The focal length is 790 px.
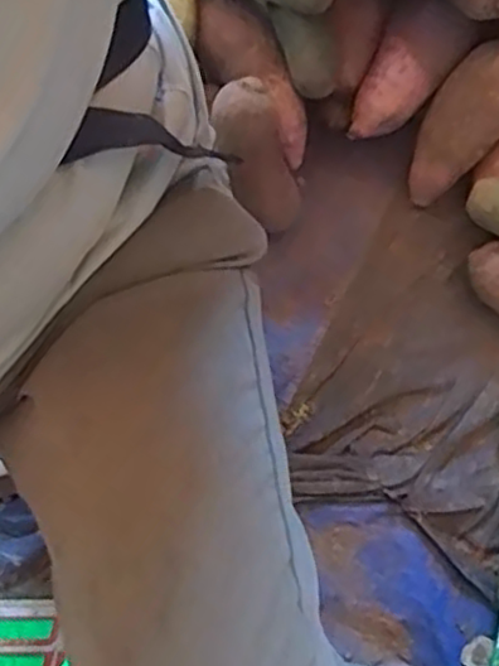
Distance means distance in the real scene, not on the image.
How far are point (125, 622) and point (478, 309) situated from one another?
548 mm

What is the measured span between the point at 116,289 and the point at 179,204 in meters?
0.060

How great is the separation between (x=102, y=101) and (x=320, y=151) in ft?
1.641

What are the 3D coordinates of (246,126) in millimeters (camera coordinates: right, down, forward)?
(-2, -180, 697)

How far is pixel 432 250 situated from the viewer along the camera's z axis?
78.2cm

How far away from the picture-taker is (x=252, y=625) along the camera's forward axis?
0.303 meters

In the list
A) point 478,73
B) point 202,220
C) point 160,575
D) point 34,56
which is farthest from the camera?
point 478,73

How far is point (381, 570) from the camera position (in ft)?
2.325

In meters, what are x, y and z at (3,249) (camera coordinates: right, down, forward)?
(-0.097, -0.033, 0.316)

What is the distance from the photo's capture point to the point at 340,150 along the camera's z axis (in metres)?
0.813

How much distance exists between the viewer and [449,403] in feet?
2.433

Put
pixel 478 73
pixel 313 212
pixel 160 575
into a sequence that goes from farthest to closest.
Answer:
pixel 313 212
pixel 478 73
pixel 160 575

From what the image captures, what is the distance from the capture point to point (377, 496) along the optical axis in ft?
2.372

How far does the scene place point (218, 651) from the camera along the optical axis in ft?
0.954

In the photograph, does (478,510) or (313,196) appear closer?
(478,510)

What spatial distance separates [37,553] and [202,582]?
471mm

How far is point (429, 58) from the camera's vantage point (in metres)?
0.734

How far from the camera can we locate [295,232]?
2.611ft

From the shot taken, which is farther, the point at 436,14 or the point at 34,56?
the point at 436,14

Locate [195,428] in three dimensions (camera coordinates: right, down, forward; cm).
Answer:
(-2.4, 4.3, 35.1)

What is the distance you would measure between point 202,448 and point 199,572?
0.057 metres

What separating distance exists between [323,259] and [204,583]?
0.518 m

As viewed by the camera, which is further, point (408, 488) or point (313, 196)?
point (313, 196)
